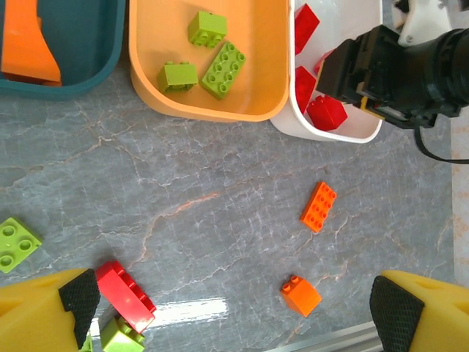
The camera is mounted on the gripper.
Is it false or true that the orange arch brick at pixel 28,61 lies on the side of the glossy orange brick at pixel 315,214 opposite the left? False
If I tell a helper to swap the orange arch brick at pixel 28,61 with the glossy orange brick at pixel 315,214, in which direction would they carry the orange arch brick at pixel 28,61 across the image, right or left? Right
